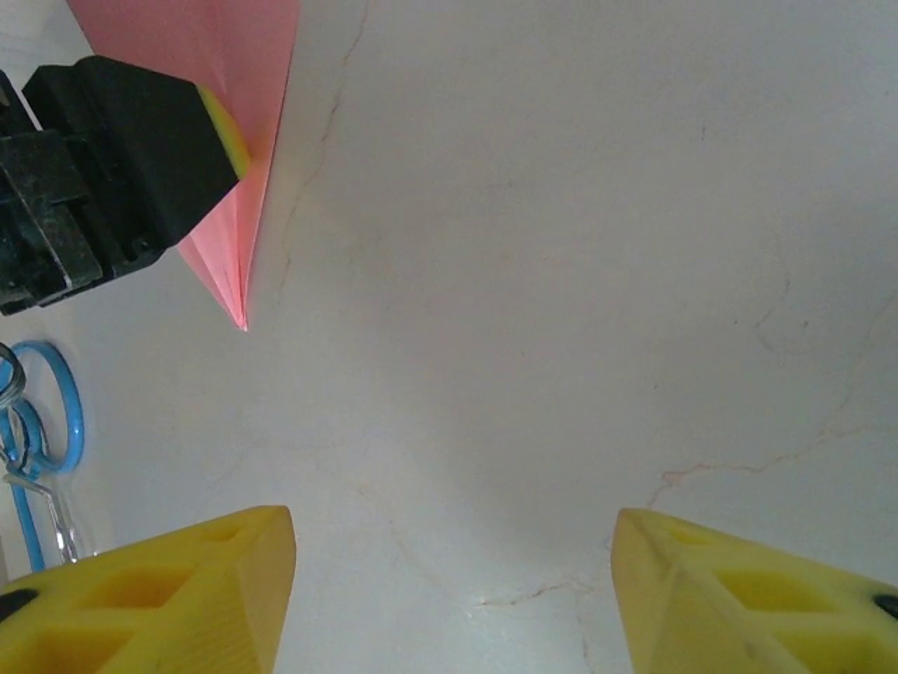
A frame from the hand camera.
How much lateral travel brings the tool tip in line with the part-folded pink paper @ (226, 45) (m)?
0.098m to the left, more or less.
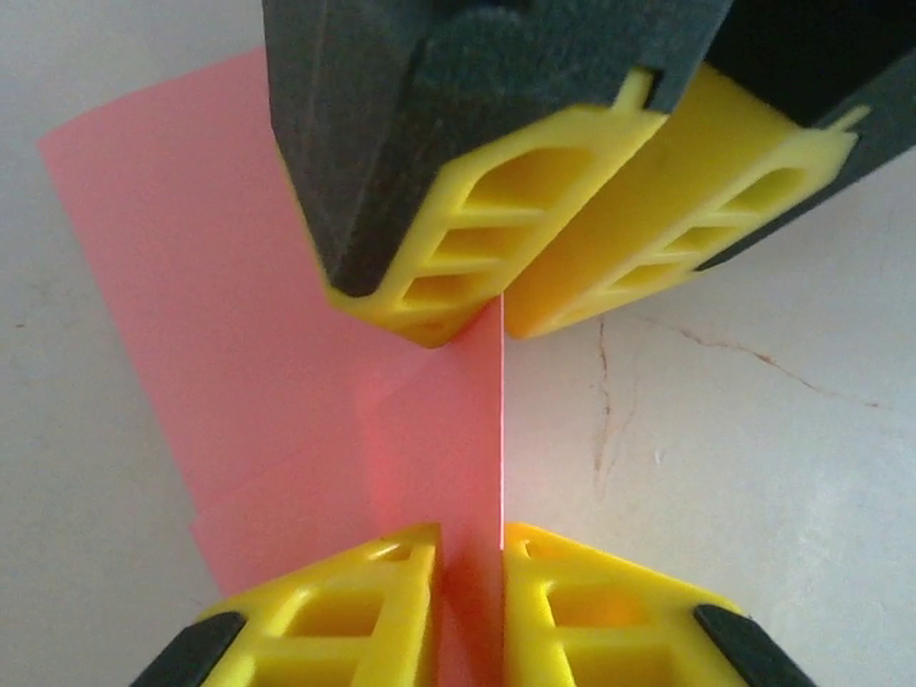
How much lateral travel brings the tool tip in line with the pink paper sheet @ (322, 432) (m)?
0.030m to the left, more or less.
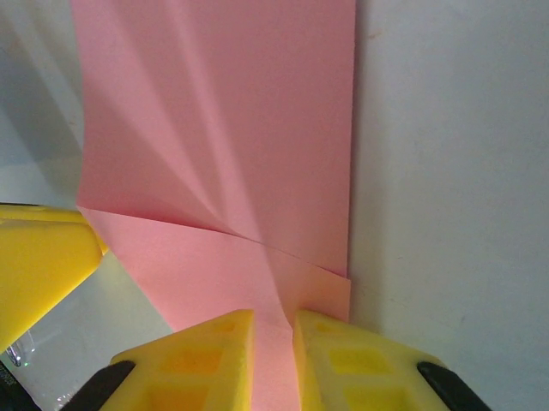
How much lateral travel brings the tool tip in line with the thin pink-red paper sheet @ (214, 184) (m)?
0.018m to the left, more or less.
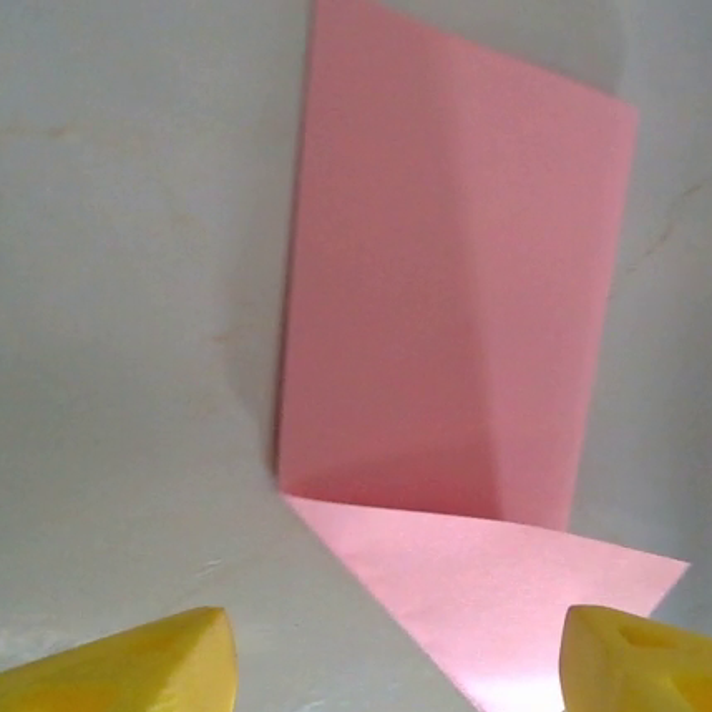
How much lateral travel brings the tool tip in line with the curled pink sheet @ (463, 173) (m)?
0.015m to the right, more or less.
